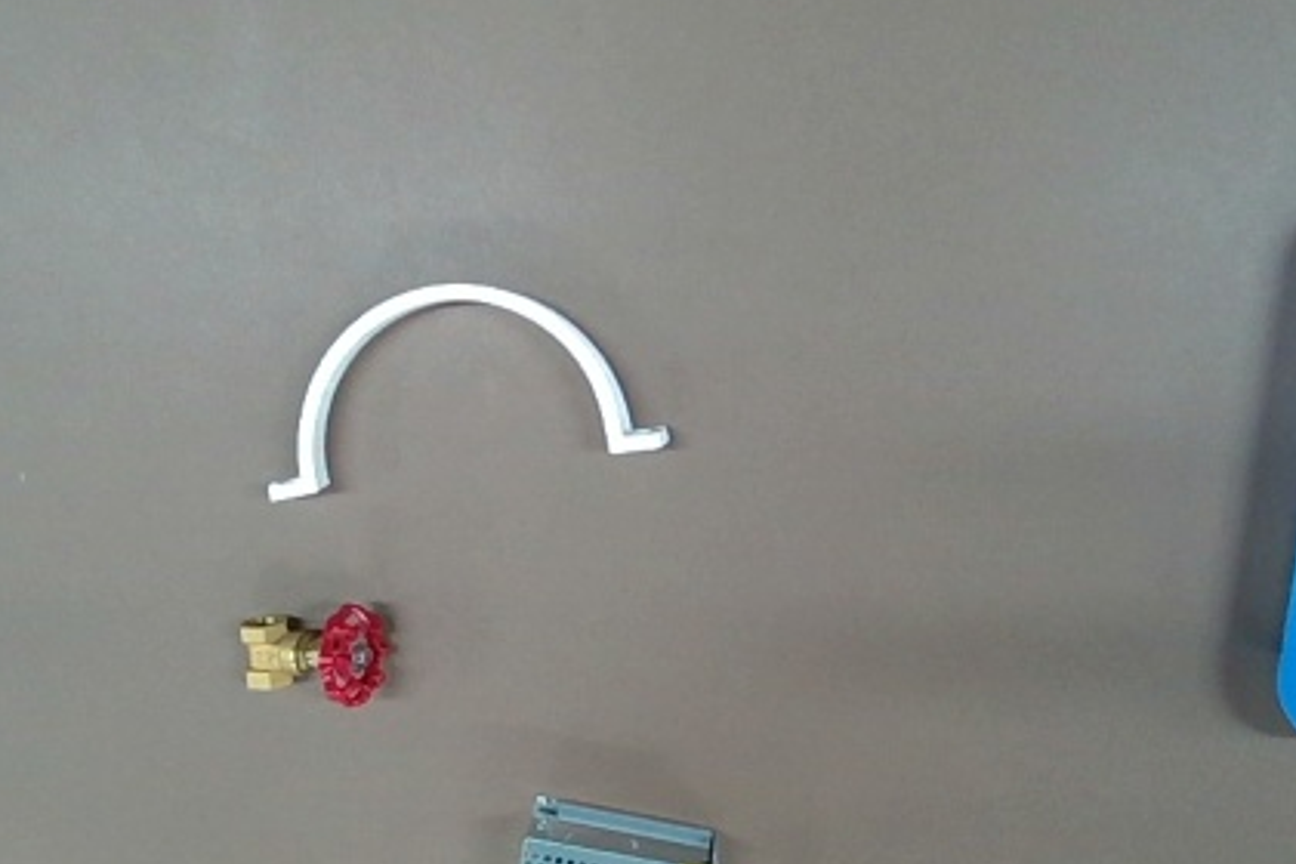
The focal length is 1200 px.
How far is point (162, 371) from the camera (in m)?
0.61
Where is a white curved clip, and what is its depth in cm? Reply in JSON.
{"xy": [313, 467], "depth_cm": 59.2}
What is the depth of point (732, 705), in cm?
62.3
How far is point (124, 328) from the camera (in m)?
0.61
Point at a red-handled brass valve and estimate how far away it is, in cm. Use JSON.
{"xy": [347, 652], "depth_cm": 59.2}
